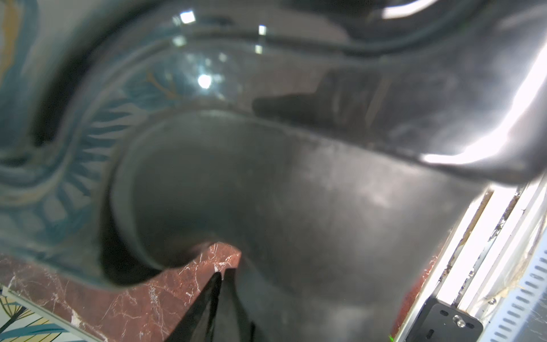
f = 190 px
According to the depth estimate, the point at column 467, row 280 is 10 inches from the camera.
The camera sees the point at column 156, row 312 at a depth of 13 inches.
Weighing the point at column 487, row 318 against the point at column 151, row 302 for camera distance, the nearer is the point at column 487, row 318.
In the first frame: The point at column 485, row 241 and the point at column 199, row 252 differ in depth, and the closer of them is the point at column 199, row 252.
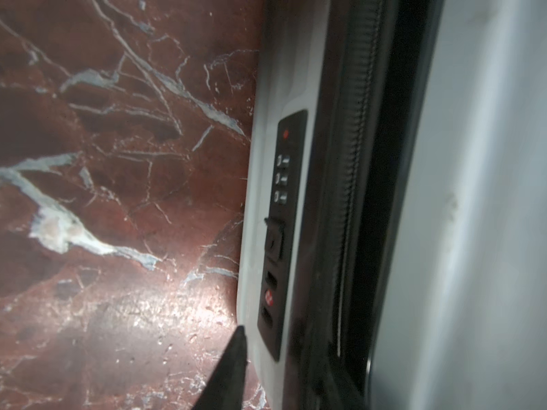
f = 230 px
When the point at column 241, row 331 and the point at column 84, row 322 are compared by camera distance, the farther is the point at column 84, row 322.
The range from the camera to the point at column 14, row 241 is 5 inches.
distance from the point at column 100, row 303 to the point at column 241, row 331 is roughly 4 inches
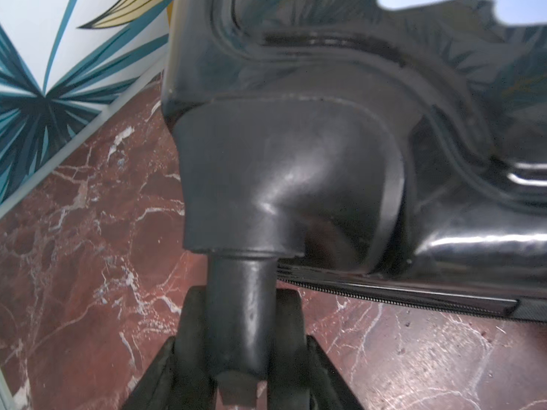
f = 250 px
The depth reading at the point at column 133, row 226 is 12 inches.
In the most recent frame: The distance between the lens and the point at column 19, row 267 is 12 inches.
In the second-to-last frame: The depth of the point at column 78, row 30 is 5 inches.
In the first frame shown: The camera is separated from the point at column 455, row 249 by 10 inches.
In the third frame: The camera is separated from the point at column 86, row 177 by 13 inches.
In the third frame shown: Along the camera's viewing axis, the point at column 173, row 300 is 11 inches out.
